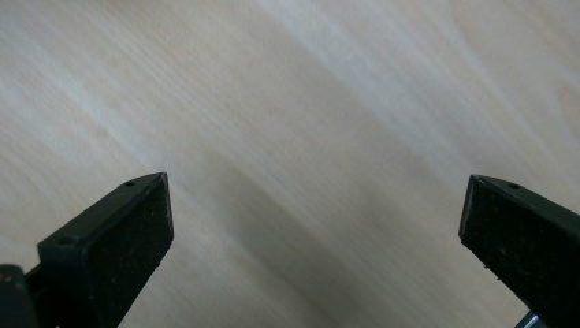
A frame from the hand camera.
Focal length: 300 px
From where this photo was taken, how far away is point (554, 77)?
Answer:
12.7 centimeters
I'd like to know the distance between point (327, 241) and point (412, 175).
Answer:
4.6 centimeters
From where this photo was taken, how far away is point (85, 118)?
Answer:
12.1 centimeters
Give me the range from the camera to point (412, 175).
Answer:
12.7 centimeters
At what distance from the camera does point (342, 234) appear?
Answer:
12.7 centimeters
